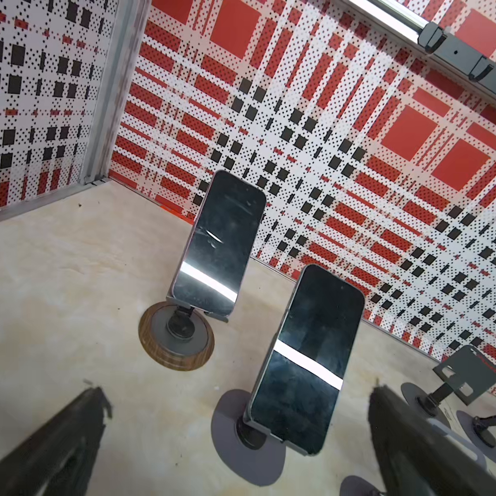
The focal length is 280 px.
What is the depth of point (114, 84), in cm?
52.1
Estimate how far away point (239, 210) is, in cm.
32.4
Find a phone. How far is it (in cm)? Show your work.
Location: (289, 408)
Edges: (271, 344), (344, 372)
Size in the image = sqrt((344 - 271)^2 + (372 - 344)^2) = 78 px
Real size ≈ 7.2 cm
Distance = focal length * real size / size in the image = 280 * 7.2 / 78 = 25.8 cm
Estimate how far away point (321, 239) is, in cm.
63.4
